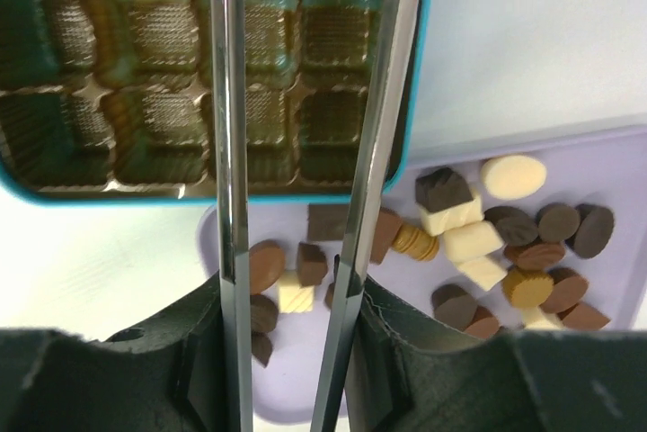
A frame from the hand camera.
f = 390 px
Prompt: Suppose a toy car drives from the lilac tray located at (612, 166) straight to the photo's right side. Does it have to cross the middle of the photo?
Response: no

Prompt: To drag the lilac tray located at (612, 166) toward the middle of the image, which side of it do you hold, right or left?
Response: left

